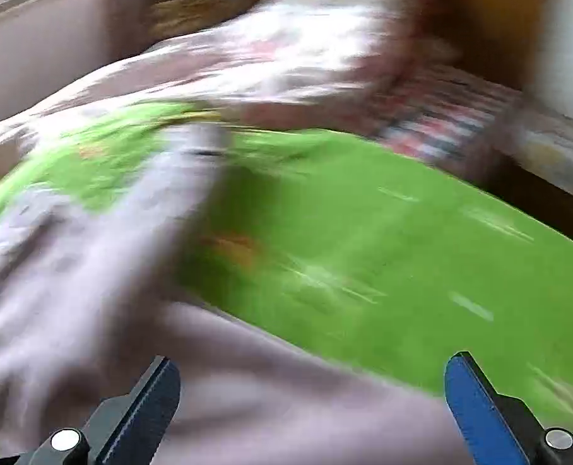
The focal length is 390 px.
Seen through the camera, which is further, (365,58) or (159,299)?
(365,58)

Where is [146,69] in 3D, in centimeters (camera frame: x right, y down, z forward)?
(-48.0, -55.4, 118.2)

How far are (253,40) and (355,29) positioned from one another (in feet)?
1.467

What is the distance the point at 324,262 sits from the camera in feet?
1.042

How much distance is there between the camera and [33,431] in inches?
8.15

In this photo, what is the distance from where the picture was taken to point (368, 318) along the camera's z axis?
0.896ft

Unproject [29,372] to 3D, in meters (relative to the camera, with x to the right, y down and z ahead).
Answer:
(-0.201, 0.102, 0.239)

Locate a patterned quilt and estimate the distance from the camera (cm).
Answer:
(312,38), 113.8 cm

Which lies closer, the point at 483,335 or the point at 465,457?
the point at 465,457

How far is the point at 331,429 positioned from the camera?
21.2cm

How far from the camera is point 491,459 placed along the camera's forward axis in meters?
0.070

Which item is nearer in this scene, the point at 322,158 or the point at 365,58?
the point at 322,158

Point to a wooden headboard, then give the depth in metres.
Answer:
(489, 6), 1.134 metres

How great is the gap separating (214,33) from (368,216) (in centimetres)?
139.1

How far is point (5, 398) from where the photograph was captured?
224 millimetres

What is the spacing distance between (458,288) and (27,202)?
481mm

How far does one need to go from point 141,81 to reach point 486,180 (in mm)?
1156

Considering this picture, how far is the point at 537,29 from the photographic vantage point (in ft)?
3.461

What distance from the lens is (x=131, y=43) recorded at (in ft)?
6.438
